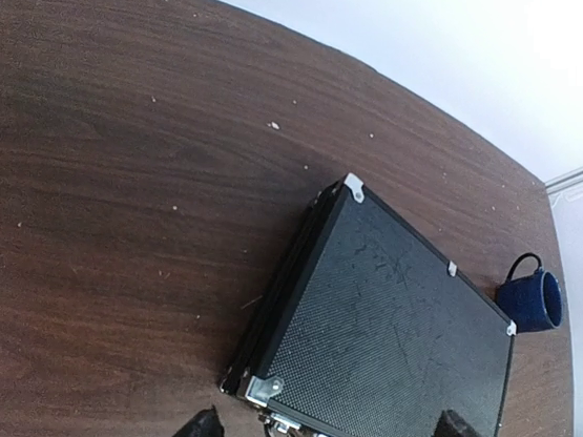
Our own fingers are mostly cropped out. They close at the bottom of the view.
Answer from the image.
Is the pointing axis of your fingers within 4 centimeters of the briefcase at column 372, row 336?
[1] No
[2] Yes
1
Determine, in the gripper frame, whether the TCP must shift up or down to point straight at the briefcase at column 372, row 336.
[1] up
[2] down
2
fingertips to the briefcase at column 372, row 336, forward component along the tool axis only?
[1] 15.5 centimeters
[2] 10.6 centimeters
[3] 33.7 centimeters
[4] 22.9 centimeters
1
